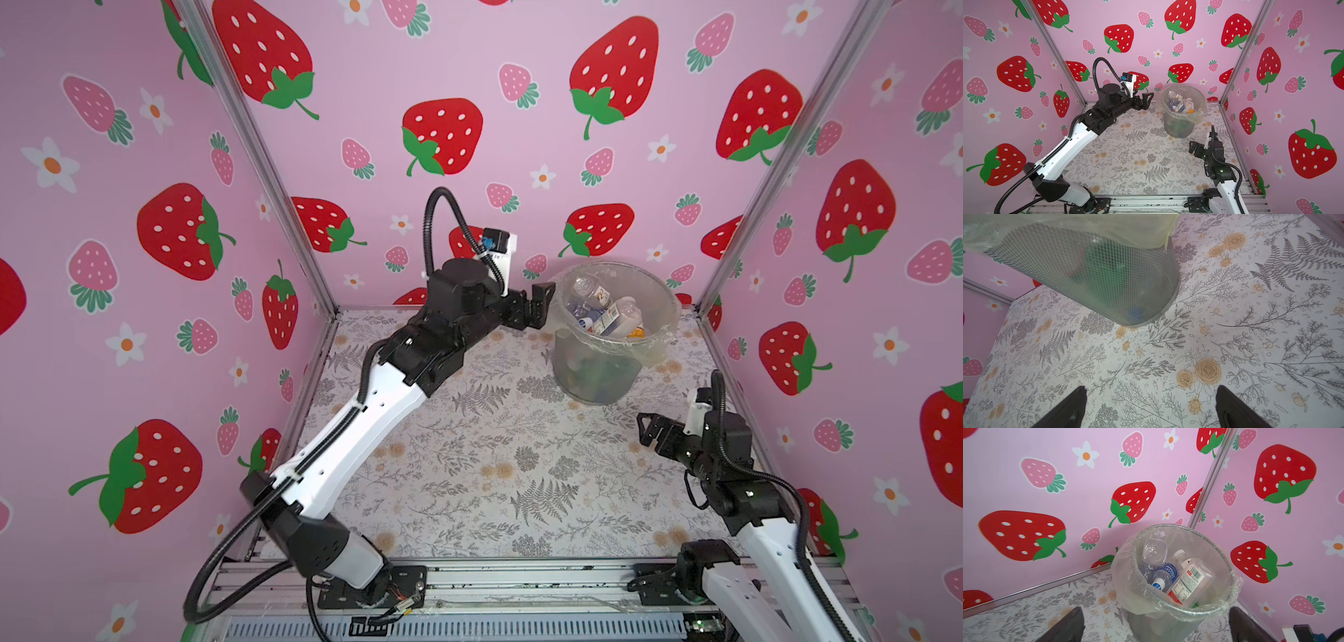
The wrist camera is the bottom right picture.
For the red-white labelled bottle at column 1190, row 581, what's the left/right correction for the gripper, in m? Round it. 0.08m to the right
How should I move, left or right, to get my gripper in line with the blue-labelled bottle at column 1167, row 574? right
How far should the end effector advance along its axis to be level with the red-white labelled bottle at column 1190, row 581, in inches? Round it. 7in
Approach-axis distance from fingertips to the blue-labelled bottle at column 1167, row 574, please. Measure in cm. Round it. 26cm
